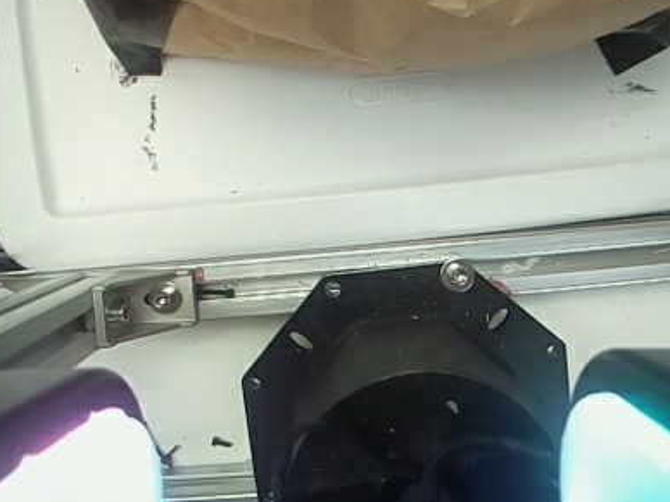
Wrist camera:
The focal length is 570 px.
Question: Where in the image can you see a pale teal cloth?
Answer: not in the image

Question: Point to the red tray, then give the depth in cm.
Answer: not in this picture

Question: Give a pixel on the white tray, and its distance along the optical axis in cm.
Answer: 474,156, 27.7cm

